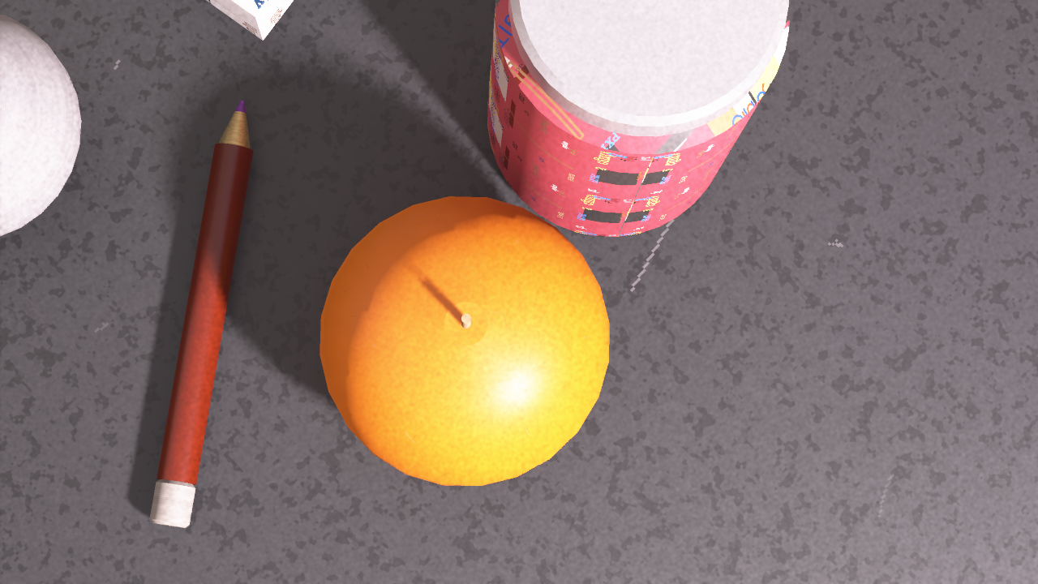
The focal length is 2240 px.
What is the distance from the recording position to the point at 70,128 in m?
0.627

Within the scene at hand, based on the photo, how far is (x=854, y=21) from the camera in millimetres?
681

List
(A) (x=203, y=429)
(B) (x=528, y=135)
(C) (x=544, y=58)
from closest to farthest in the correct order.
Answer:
(C) (x=544, y=58) → (B) (x=528, y=135) → (A) (x=203, y=429)

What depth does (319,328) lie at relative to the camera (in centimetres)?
66.2

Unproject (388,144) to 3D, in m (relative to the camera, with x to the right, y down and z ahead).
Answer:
(-0.039, -0.044, 0.671)

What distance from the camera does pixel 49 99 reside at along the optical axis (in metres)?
0.617

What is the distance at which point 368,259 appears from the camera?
1.981ft

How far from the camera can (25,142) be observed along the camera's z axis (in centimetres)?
61.0

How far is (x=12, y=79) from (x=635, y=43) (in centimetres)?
18.4

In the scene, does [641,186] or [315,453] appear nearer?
[641,186]

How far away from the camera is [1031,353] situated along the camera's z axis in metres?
0.668

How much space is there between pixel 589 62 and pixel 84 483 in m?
0.220

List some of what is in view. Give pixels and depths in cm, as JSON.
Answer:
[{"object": "marker", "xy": [203, 325], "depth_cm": 64.9}]

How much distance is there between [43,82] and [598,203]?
15.6 centimetres

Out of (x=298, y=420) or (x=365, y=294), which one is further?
(x=298, y=420)

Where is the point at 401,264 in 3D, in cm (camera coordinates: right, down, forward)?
(-3.1, -0.7, 59.6)

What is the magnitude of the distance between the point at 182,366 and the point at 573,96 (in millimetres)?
177

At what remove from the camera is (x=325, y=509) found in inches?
25.76
